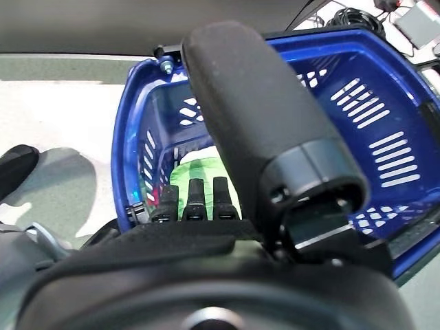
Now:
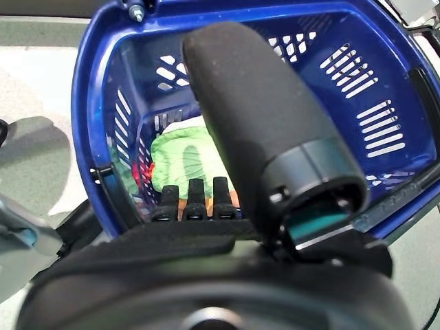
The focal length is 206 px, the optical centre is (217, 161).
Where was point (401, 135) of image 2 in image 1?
[416, 166]
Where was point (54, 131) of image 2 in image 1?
[80, 158]
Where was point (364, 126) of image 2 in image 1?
[377, 156]
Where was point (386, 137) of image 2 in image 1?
[399, 168]
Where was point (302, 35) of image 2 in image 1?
[313, 73]
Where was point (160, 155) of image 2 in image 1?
[178, 184]
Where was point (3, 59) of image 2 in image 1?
[38, 92]
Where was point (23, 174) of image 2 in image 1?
[50, 199]
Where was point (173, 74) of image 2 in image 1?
[194, 112]
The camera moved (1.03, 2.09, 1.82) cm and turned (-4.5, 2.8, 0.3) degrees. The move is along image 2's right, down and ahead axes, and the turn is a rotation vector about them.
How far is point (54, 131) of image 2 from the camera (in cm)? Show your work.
Match in image 1: (80, 158)
Lens distortion: small
With the camera's turn undone = (80, 158) rotated by (4.5, -2.8, -0.3) degrees = (64, 142)
Shift in y = 142 − 131 = 11 px
Pixels from centre = 142 − 161 = -19 px
Depth = (focal length × move down − pixels from centre × move ahead) ÷ shift = (206 × 2.09 − (-19) × 1.82) ÷ 11 = (430.54 − (-34.58)) ÷ 11 = 465.12 ÷ 11 = 42.3 cm
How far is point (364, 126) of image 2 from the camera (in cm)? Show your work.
Match in image 1: (377, 156)
Lens distortion: small
With the camera's turn undone = (377, 156) rotated by (4.5, -2.8, -0.3) degrees = (362, 139)
Shift in y = 139 − 126 = 13 px
Pixels from centre = 139 − 161 = -22 px
Depth = (focal length × move down − pixels from centre × move ahead) ÷ shift = (206 × 2.09 − (-22) × 1.82) ÷ 13 = (430.54 − (-40.04)) ÷ 13 = 470.58 ÷ 13 = 36.2 cm
